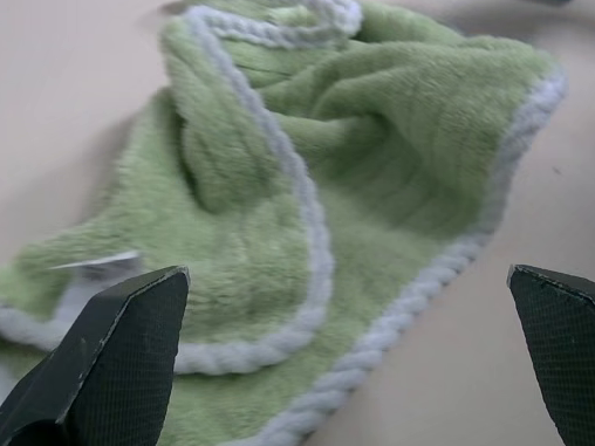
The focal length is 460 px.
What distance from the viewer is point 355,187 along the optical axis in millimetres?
195

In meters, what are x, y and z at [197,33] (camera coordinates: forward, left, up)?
(0.187, 0.040, 0.076)

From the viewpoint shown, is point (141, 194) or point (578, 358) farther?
point (141, 194)

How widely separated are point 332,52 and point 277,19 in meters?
0.05

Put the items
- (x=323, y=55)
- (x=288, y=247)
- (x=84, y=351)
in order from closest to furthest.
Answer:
(x=84, y=351), (x=288, y=247), (x=323, y=55)

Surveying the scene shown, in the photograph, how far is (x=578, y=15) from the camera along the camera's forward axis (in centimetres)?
35.5

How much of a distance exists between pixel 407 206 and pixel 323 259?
0.05 metres

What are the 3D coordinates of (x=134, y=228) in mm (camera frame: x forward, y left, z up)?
(157, 55, -2)

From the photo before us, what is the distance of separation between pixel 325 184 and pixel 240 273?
61mm

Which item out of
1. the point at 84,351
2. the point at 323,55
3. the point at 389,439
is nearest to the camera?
the point at 84,351

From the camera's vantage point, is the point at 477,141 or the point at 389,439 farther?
the point at 477,141

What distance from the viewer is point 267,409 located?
0.428 ft

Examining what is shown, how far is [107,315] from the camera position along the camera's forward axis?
0.229 ft

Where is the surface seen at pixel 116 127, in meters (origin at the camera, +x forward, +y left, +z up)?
(0.229, 0.089, 0.047)

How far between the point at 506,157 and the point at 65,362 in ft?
0.48

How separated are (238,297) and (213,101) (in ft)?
0.25

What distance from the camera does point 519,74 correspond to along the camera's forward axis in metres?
0.16

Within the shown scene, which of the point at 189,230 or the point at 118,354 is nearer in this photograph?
the point at 118,354

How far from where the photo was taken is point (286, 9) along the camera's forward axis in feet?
0.90

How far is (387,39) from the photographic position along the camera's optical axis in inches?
9.75

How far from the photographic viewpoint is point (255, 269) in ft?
0.51

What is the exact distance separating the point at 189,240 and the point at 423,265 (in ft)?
0.28

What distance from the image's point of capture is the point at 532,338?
0.09 metres
